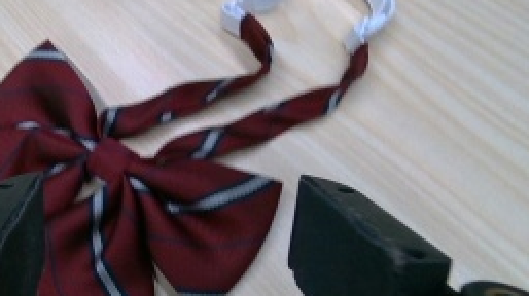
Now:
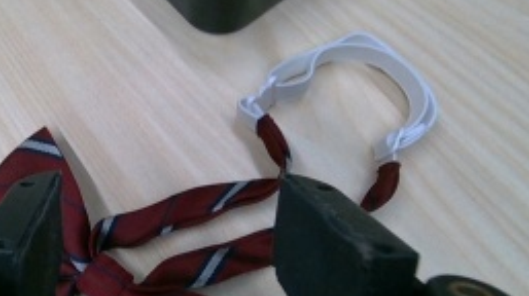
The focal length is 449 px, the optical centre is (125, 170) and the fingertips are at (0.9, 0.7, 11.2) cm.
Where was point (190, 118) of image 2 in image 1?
[178, 30]
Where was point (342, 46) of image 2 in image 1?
out of view
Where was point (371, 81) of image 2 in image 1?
out of view
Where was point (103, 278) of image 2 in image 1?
[111, 157]
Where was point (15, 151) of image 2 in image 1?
[21, 62]
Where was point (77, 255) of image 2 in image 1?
[87, 135]
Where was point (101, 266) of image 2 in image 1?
[109, 145]
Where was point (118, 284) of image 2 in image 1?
[126, 159]
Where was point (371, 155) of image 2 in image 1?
[342, 49]
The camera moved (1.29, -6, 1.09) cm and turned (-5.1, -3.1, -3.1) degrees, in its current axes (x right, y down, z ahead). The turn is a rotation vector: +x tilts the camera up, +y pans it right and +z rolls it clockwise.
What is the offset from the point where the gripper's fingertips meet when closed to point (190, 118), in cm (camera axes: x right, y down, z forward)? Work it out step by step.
Same point in image 1: (178, 30)
Lens distortion: small
Without the rotation = (178, 30) rotated by (5.1, 3.1, 3.1) degrees = (214, -13)
Disparity in y = -13 - 118 = -131 px
Pixels from centre = -13 - 170 = -183 px
Depth = (focal length * move down - pixels from centre * move ahead) / disparity = (449 * (-6) - (-183) * 1.09) / (-131) = (-2694 - (-199.47)) / (-131) = -2494.53 / (-131) = 19.0 cm
Right of the camera = (x - centre x) * depth / focal length = (190 - 125) * 19.0 / 449 = 2.8 cm
Down from the camera = (y - centre y) * depth / focal length = (118 - 170) * 19.0 / 449 = -2.2 cm
From the fingertips = (right, down, depth) - fingertips = (2.8, -2.2, 19.0) - (0.9, 0.7, 11.2) = (1.9, -2.9, 7.8) cm
Between the fingers? no
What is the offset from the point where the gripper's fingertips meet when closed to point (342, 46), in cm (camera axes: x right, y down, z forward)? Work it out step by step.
Same point in image 1: out of view, so can't triangulate
Estimated depth ≈ 18.2 cm
Right of the camera = (x - centre x) * depth / focal length = (342 - 125) * 18.2 / 449 = 8.8 cm
Down from the camera = (y - centre y) * depth / focal length = (46 - 170) * 18.2 / 449 = -5.0 cm
From the fingertips = (right, down, depth) - fingertips = (8.8, -5.0, 18.2) - (0.9, 0.7, 11.2) = (7.9, -5.7, 7.0) cm
Between the fingers? no
